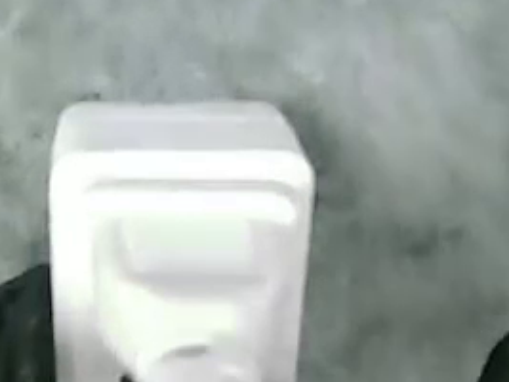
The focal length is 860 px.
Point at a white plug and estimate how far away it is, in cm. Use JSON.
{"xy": [180, 201], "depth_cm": 9.6}
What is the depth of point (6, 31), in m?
0.107
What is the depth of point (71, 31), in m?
0.108
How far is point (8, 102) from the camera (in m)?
0.111
